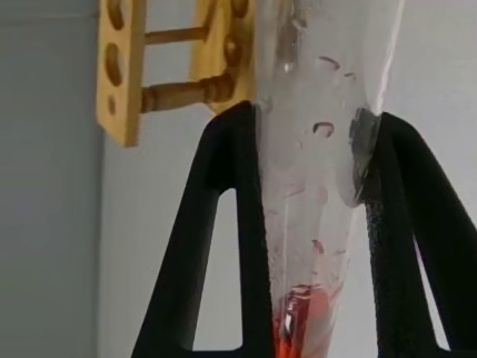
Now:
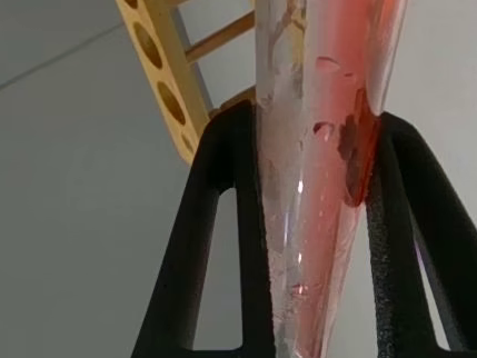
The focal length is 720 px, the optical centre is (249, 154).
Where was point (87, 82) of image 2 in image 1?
[3, 56]
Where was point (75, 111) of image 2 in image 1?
out of view
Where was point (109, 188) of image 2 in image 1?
out of view
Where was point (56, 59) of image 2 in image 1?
out of view
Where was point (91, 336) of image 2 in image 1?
out of view
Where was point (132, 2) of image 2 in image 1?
out of view
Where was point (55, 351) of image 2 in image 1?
out of view
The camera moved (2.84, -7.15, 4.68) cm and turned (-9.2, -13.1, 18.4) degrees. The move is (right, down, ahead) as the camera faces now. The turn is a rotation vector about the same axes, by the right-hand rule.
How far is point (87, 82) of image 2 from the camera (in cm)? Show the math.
In image 1: (3, 56)
Lens distortion: small
With the camera's turn undone = (3, 56) rotated by (9.2, 13.1, -18.4) degrees = (134, 1)
Disparity in y = 1 - 82 = -81 px
Pixels from centre = 1 - 154 = -153 px
Depth = (focal length * move down - pixels from centre * move ahead) / disparity = (720 * (-7.15) - (-153) * 4.68) / (-81) = (-5148 - (-716.04)) / (-81) = -4431.96 / (-81) = 54.7 cm
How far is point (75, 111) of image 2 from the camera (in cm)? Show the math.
In image 1: out of view, so can't triangulate
Estimated depth ~ 55.0 cm
